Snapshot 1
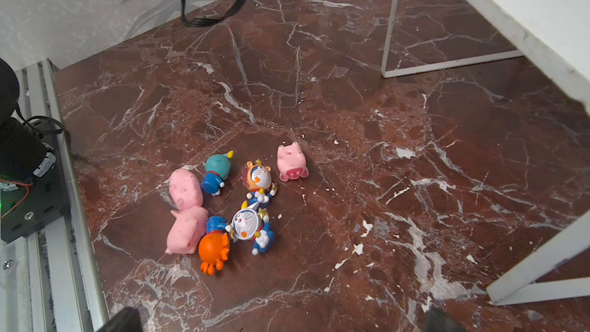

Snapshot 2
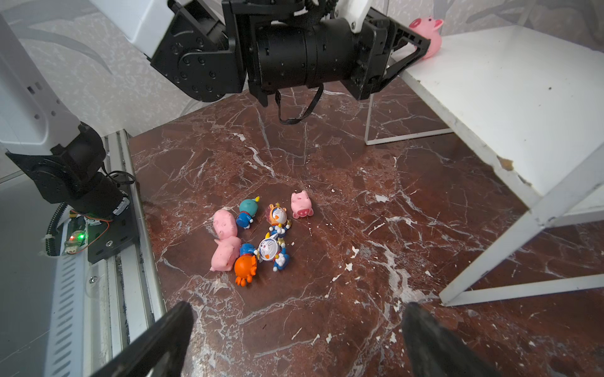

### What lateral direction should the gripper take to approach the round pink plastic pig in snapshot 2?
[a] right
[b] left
a

